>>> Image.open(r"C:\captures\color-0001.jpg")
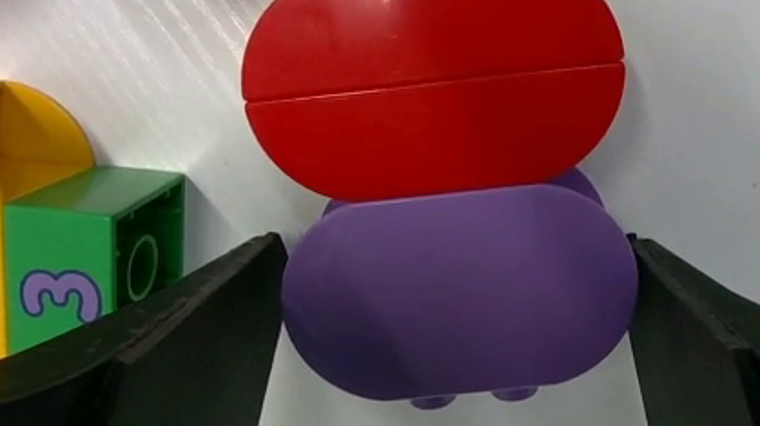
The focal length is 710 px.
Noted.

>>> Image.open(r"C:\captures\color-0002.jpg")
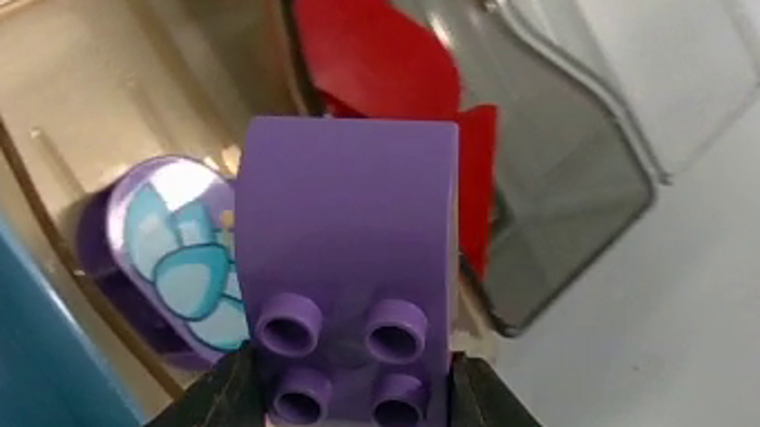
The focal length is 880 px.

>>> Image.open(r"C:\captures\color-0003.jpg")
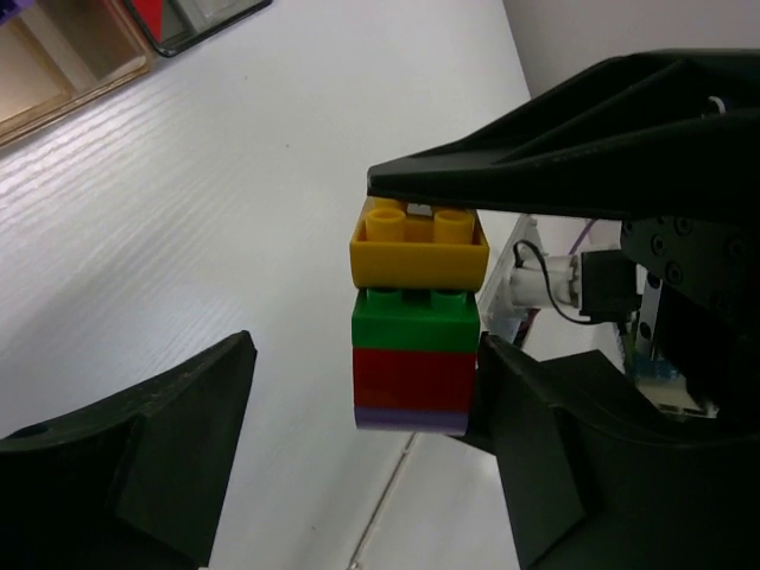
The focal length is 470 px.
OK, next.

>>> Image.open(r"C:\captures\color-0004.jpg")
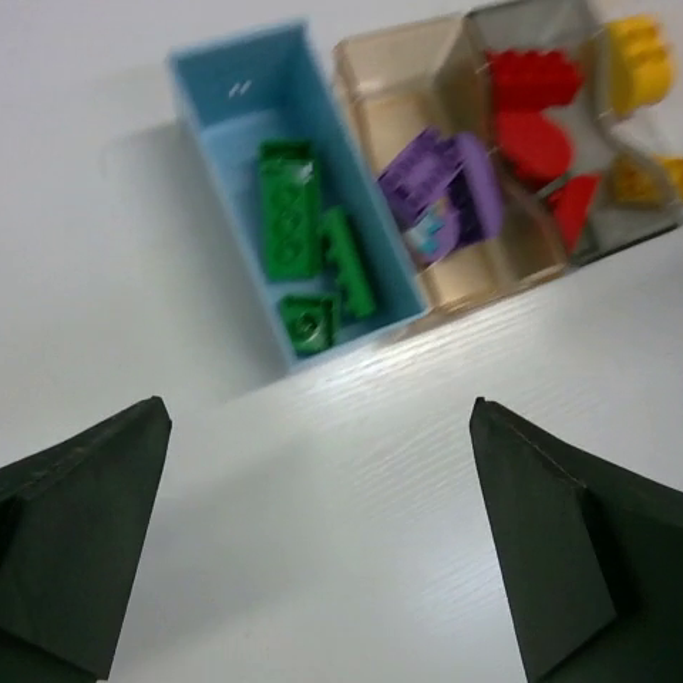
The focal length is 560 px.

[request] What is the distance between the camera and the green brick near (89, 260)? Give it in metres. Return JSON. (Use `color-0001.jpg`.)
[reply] {"result_m": 0.124}
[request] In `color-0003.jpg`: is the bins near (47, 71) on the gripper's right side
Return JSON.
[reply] {"result": false}
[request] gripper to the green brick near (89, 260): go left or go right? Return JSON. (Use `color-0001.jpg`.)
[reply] {"result": "left"}
